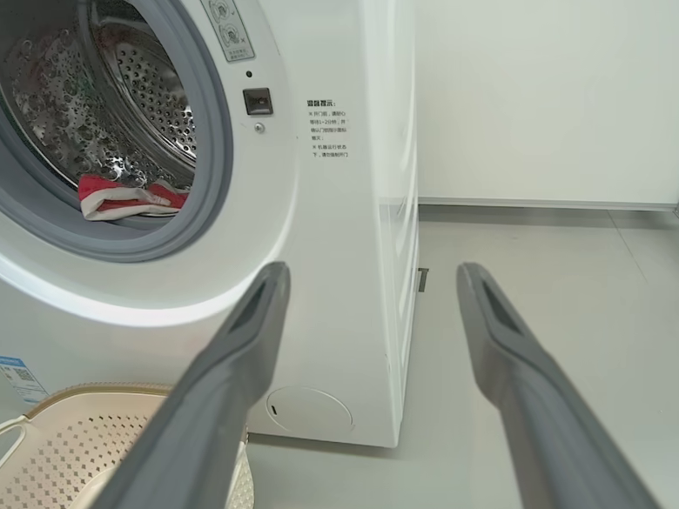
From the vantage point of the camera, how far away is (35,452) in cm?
48.9

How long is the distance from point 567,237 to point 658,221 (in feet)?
0.777

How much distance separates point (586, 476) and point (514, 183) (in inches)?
37.77

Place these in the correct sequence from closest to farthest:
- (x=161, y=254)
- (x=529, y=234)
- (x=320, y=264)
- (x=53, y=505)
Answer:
1. (x=320, y=264)
2. (x=161, y=254)
3. (x=53, y=505)
4. (x=529, y=234)

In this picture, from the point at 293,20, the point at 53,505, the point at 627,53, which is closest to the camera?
the point at 293,20

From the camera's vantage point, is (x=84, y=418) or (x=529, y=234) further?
(x=529, y=234)

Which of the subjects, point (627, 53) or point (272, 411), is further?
point (627, 53)

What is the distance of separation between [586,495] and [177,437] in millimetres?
61

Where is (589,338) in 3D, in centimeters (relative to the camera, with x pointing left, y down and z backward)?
(-41.7, 13.9, -69.7)

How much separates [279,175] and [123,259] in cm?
21.2

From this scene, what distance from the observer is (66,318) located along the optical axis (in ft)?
1.666

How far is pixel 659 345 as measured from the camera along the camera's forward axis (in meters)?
0.668

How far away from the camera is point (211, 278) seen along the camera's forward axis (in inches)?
17.77

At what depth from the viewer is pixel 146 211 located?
507 millimetres

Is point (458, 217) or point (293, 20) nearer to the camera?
point (293, 20)

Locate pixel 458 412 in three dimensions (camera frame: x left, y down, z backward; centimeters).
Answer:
(-16.9, 22.7, -60.3)

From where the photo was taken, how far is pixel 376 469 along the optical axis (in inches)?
21.36

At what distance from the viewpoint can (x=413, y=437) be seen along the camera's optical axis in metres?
0.577

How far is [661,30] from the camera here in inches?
28.20

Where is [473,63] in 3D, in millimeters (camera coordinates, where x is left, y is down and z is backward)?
(-252, -365, -817)

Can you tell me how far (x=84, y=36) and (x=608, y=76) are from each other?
895 mm

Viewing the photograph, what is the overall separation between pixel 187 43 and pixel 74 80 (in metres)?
0.490

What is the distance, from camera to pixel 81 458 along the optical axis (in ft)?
1.760
